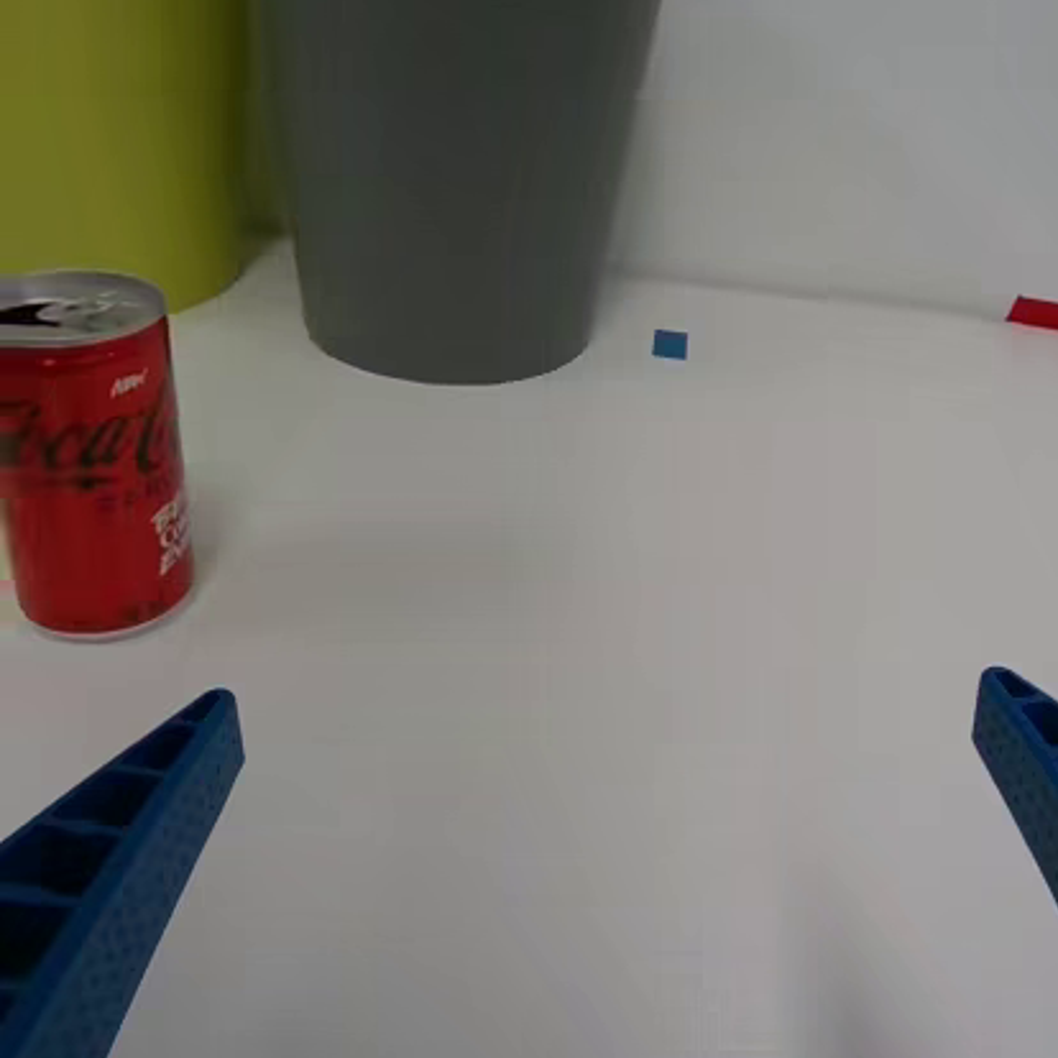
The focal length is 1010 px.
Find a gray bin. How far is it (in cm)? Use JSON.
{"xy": [448, 106], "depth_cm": 42.2}
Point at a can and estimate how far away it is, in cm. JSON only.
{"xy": [90, 463], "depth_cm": 27.9}
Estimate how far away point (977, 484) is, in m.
0.463
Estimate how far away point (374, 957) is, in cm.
23.0
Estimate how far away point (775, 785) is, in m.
0.289
